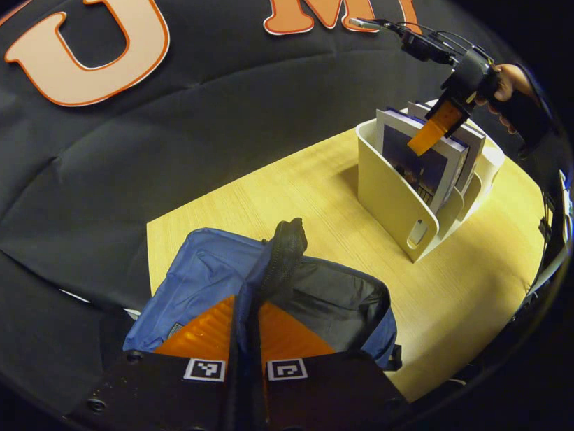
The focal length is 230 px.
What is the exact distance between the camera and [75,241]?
385 millimetres

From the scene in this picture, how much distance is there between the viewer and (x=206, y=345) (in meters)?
0.081

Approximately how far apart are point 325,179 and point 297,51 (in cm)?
36.7

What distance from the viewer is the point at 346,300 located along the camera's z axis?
0.314 m

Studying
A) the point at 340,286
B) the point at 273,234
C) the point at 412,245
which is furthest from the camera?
the point at 273,234

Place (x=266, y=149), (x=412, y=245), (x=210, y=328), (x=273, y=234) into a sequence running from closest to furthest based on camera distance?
(x=210, y=328) < (x=412, y=245) < (x=273, y=234) < (x=266, y=149)

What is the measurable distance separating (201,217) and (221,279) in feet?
0.963

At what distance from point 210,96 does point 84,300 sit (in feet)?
2.391

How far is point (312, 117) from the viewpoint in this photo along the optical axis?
0.561 meters

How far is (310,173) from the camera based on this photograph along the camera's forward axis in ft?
1.976

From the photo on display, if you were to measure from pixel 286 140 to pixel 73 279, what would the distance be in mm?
771

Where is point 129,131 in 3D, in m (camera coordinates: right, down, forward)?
(-0.314, -0.200, 0.346)

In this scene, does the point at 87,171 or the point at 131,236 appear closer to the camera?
the point at 87,171

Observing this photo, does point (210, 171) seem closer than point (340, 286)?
No

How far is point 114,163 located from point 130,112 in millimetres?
143

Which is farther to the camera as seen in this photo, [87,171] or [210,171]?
[210,171]

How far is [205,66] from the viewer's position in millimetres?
313

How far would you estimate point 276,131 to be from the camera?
0.548 meters

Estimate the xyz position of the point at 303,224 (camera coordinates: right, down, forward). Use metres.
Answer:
(0.038, 0.024, 0.500)

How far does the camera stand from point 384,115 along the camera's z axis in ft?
1.039

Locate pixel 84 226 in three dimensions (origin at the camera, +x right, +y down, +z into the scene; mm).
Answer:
(-513, 38, 402)

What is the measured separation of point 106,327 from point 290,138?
32.88 inches

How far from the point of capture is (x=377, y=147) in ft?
1.256
